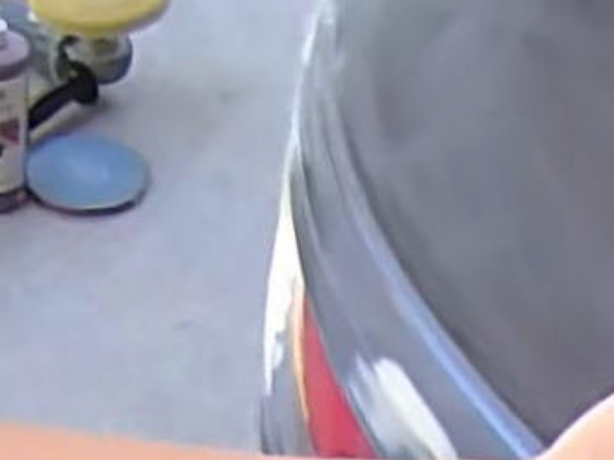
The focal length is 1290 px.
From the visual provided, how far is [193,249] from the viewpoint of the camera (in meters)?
1.421

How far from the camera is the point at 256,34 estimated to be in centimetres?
190.5

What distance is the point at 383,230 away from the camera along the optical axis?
1.281ft

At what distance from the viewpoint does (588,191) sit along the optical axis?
31.6cm

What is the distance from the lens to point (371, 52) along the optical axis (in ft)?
1.417

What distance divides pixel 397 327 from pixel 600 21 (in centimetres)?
10.3

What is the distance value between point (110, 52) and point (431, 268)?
47.48 inches

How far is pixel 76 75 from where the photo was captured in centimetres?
153.6

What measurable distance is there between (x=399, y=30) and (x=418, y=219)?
71 millimetres

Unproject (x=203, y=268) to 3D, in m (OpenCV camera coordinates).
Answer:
(-0.114, 0.042, 1.411)

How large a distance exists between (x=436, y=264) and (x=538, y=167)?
47 millimetres

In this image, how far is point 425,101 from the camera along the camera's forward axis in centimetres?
38.0

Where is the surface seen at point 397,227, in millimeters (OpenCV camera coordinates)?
(25, -1, 383)

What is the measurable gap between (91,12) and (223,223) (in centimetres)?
30.0

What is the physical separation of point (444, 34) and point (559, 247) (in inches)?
3.33

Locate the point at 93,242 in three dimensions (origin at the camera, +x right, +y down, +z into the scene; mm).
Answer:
(-234, 14, 1403)

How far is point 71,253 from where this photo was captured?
1.391m

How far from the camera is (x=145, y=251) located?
4.630 ft
